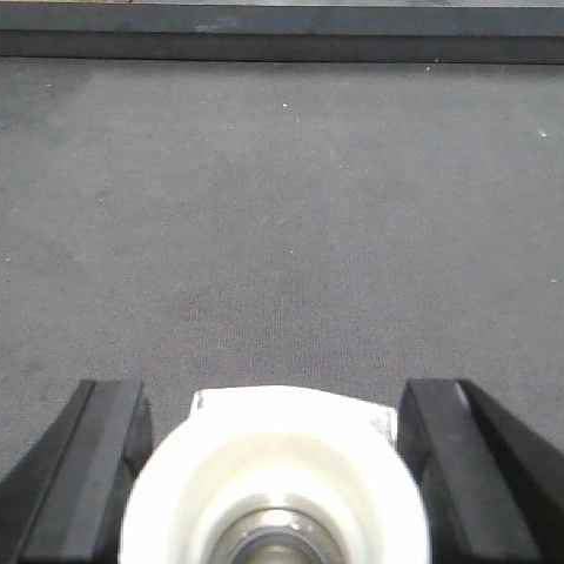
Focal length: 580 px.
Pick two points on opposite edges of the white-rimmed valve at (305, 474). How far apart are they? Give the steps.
Physical size ≈ 4.0 cm
Opposite edges: (140, 474), (410, 474)
Size in pixels = 410 − 140 = 270 px
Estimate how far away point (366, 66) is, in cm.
79.5
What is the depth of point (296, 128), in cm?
68.7
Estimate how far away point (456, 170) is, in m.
0.628
